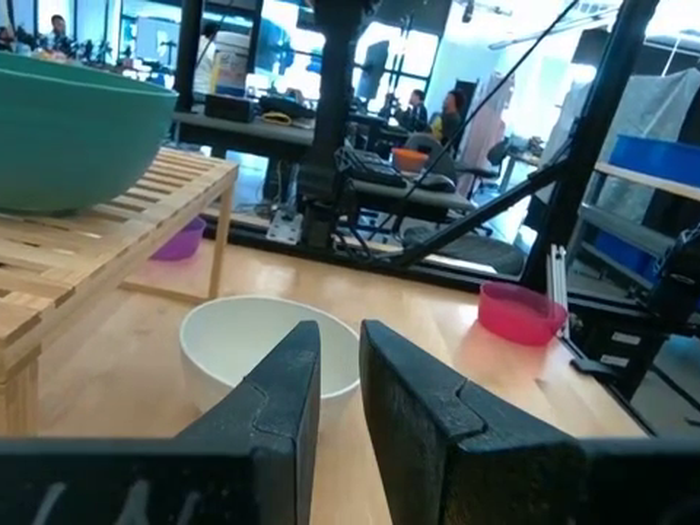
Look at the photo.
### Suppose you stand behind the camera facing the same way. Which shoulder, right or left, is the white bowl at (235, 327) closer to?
left

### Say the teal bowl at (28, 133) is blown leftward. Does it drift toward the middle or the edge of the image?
the edge

